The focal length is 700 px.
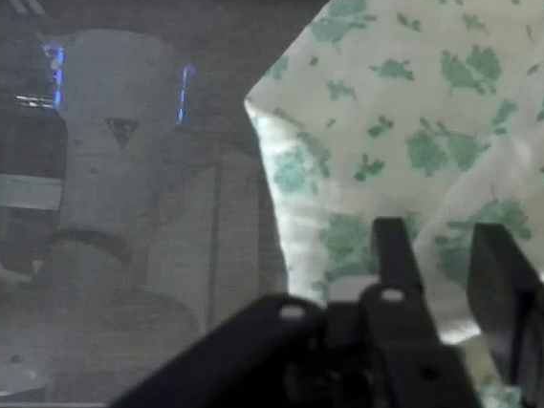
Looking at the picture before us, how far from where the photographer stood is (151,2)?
2.174 feet

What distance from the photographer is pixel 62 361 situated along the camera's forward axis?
24.61 inches

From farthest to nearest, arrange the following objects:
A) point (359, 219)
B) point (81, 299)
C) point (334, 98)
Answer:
point (81, 299) → point (334, 98) → point (359, 219)

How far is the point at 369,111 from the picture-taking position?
0.745 feet

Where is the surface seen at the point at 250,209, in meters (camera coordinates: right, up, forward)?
(-0.019, -0.005, 0.649)

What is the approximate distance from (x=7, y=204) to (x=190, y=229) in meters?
0.164

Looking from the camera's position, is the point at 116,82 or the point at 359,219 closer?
the point at 359,219

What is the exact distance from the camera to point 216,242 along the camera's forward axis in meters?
0.645

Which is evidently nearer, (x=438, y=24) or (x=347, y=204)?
(x=347, y=204)

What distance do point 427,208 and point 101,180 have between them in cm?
49.0

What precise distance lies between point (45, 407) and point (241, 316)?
54.7 cm

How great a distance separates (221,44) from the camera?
2.181 feet

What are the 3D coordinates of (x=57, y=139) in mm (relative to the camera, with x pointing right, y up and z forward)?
(-195, 59, 656)

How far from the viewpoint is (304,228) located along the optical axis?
0.206m

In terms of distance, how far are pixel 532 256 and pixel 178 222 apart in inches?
19.99

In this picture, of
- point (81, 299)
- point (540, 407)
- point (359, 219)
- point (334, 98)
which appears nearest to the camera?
point (540, 407)

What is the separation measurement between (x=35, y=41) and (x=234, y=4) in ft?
0.615

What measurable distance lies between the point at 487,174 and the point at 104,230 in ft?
1.682

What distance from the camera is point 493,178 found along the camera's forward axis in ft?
0.577

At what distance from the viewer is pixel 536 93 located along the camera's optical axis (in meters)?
0.182

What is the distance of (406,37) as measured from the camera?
0.783ft

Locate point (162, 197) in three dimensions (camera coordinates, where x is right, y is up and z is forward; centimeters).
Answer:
(-10.0, 0.6, 65.2)

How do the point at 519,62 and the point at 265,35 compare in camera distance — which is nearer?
the point at 519,62
